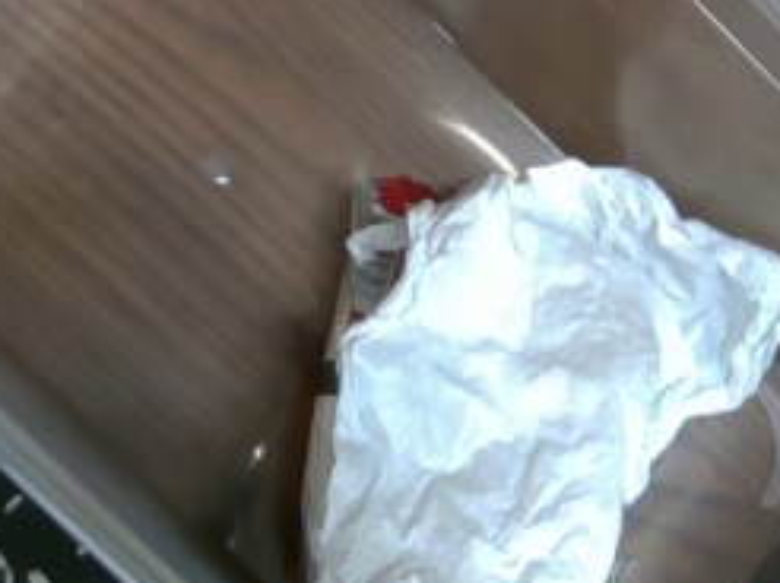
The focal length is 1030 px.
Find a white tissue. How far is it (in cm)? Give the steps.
Position in the image: (578, 324)
Edges: (337, 364), (623, 514)
Size in the image = √((623 − 337)² + (514 − 364)²) = 323 px
Actual size ≈ 8.0 cm
Distance from the camera = focal length × actual size ÷ size in the image = 1030 × 8.0 ÷ 323 = 25.5 cm
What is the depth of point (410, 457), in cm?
25.3
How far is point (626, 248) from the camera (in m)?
0.294
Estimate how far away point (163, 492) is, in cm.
30.0
